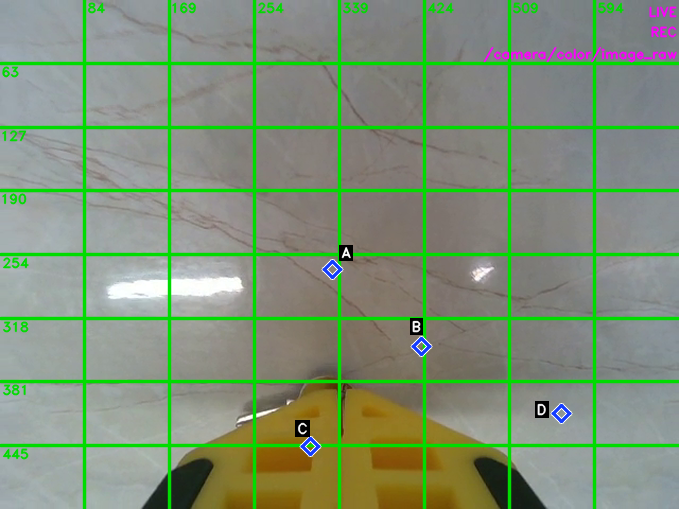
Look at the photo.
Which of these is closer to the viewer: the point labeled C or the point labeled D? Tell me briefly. The point labeled C is in front.
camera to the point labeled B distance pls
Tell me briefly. Somewhere near 93 mm.
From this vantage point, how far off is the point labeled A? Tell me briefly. Looks like 87 mm.
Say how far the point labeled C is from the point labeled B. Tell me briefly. approx 34 mm
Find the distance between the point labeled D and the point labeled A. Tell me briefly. About 65 mm apart.
